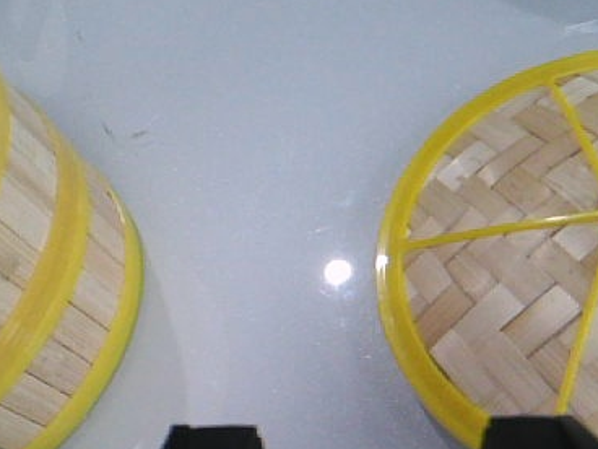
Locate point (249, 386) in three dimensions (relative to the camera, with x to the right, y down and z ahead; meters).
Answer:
(-0.024, 0.078, 0.384)

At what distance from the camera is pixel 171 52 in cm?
52.3

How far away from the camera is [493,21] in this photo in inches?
17.97

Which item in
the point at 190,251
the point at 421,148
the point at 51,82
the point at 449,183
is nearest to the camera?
the point at 449,183

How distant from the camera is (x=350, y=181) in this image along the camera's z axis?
42.8 cm

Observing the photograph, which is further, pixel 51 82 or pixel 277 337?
pixel 51 82

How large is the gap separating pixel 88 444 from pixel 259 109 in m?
0.208

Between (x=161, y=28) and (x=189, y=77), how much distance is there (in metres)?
0.053

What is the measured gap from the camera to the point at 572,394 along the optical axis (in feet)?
0.997

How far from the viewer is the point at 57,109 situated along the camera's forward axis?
527 millimetres

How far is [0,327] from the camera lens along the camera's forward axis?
34.2cm

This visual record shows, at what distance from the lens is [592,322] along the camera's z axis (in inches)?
12.21

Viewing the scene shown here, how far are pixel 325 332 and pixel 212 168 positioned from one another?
0.426 ft

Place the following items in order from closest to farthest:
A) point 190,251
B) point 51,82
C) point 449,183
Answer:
1. point 449,183
2. point 190,251
3. point 51,82

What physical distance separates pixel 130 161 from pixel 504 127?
0.223m

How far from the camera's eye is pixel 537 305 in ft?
1.059

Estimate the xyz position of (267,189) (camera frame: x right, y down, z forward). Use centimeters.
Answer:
(-1.7, -1.9, 44.3)

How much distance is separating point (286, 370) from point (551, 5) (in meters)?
0.251

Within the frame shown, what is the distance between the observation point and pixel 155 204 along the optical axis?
0.462 m

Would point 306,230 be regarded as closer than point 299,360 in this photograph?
No

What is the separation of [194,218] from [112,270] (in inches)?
2.39

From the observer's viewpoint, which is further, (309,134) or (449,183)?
(309,134)

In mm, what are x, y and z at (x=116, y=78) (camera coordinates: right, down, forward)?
(-116, -92, 526)
